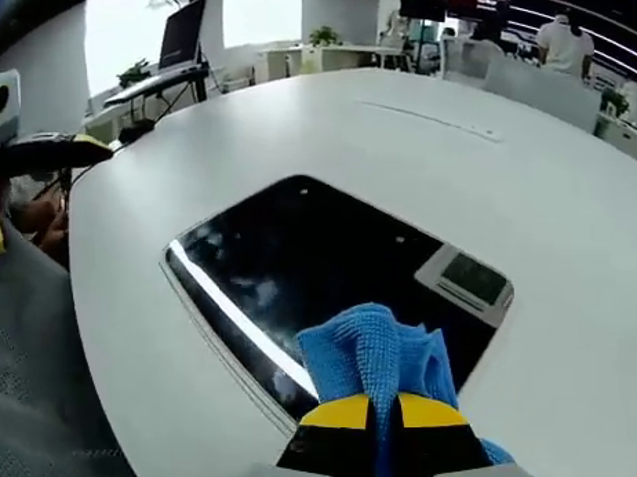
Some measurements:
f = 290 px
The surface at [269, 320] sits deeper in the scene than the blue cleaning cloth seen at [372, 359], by 2.2 in.
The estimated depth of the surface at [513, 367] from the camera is 4.7 in.
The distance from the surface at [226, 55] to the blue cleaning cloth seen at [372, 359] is 179.7 in.
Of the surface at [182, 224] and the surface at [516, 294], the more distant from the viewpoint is the surface at [182, 224].
